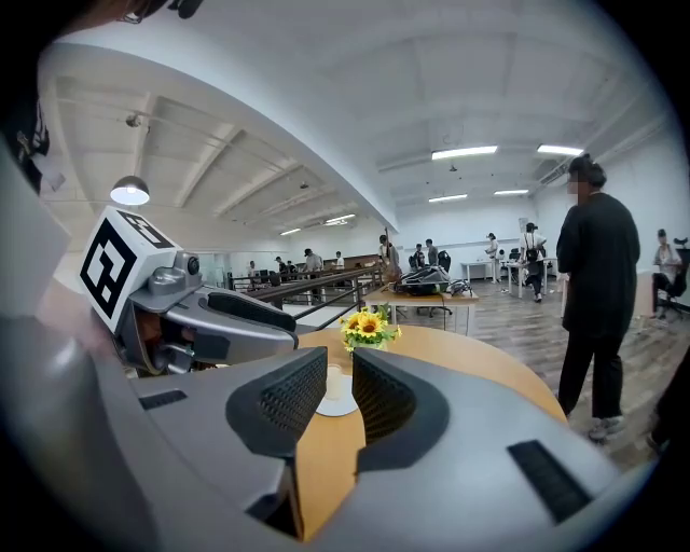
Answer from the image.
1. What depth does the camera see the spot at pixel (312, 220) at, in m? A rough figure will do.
5.9 m.
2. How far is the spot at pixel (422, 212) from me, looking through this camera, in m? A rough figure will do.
5.4 m.
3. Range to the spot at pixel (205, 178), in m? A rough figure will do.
3.1 m.
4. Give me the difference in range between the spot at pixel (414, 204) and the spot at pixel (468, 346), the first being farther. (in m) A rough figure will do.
5.0 m.
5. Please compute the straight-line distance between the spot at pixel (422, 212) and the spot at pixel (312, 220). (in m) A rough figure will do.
4.1 m.
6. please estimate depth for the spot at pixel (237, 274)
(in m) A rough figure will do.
5.3 m.
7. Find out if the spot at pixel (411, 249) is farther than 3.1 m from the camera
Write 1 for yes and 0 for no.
1
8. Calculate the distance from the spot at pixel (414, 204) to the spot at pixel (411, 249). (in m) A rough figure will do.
1.7 m.
